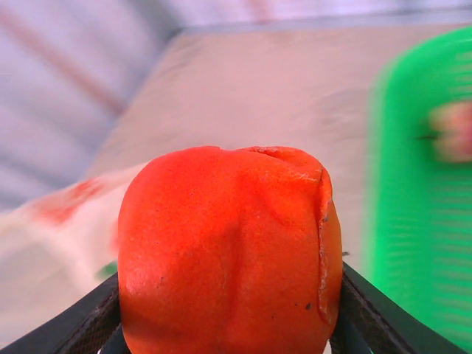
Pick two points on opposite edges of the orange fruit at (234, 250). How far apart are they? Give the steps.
Real size ≈ 5.6 cm
Opposite edges: (119, 250), (341, 250)
Size in pixels = 341 - 119 = 222 px
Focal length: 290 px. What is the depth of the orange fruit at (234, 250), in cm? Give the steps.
Distance from the camera = focal length × real size / size in pixels = 290 × 5.6 / 222 = 7.3 cm
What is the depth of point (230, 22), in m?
0.64
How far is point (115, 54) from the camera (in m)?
0.70
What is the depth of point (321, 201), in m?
0.08
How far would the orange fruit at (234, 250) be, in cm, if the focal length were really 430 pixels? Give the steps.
Distance from the camera = focal length × real size / size in pixels = 430 × 5.6 / 222 = 10.8 cm
